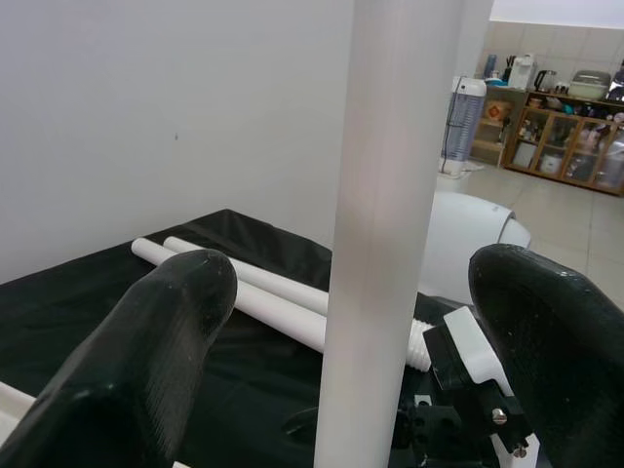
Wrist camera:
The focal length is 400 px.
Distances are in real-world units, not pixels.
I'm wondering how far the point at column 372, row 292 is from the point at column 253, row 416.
Approximately 0.28 metres.
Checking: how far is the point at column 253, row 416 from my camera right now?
Approximately 0.35 metres.
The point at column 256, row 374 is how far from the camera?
Approximately 0.39 metres.
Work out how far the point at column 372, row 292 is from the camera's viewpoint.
Approximately 0.13 metres.
